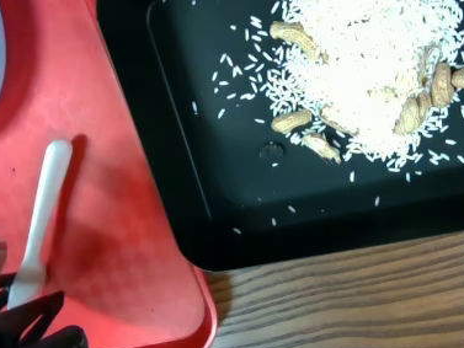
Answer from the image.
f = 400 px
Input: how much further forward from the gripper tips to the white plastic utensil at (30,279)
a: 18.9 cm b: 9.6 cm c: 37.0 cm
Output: a
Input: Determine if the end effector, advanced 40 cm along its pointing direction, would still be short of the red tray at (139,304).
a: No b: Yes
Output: a
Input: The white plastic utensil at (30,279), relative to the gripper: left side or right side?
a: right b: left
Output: b
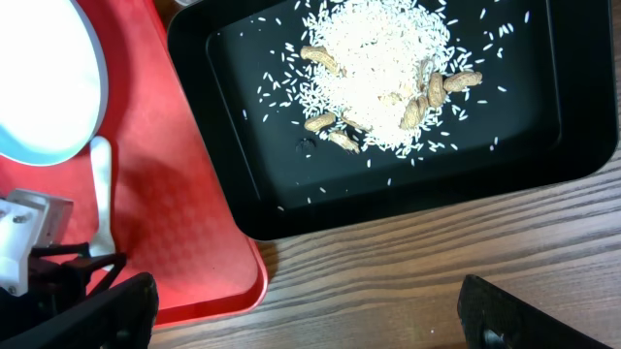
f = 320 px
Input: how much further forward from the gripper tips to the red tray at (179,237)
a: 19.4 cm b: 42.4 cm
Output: a
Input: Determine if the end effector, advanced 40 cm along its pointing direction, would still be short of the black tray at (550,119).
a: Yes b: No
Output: b
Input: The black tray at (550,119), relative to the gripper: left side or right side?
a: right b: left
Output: a
